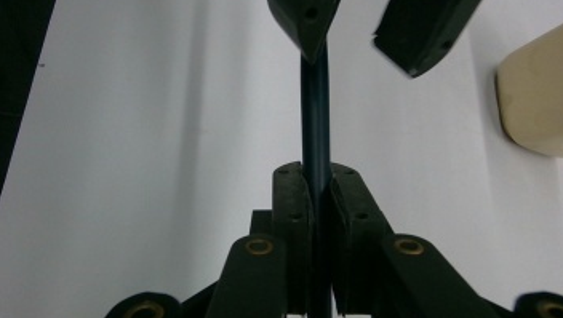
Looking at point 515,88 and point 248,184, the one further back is point 515,88.
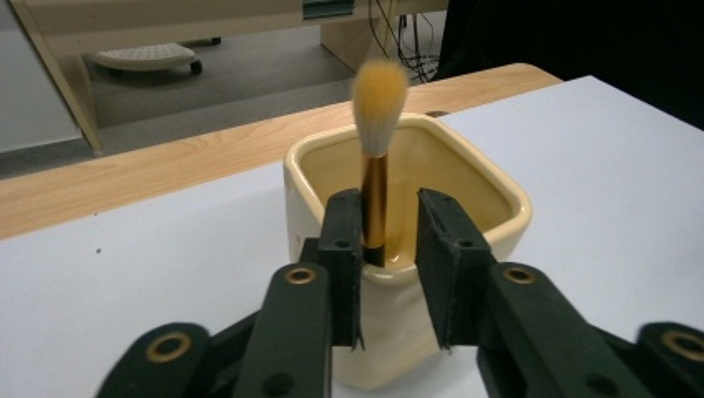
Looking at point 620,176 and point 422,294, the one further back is point 620,176.
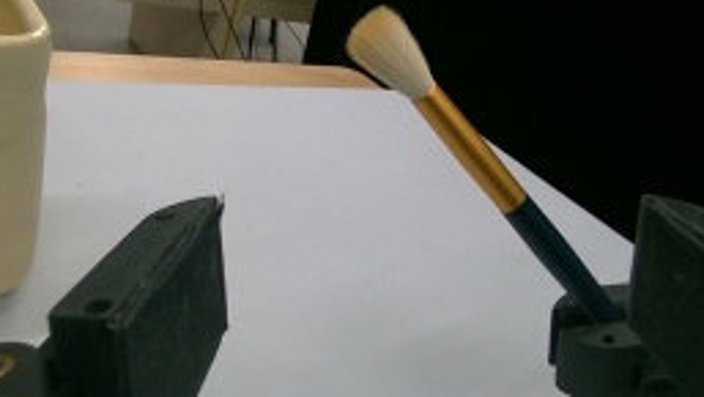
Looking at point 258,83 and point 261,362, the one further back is point 258,83.
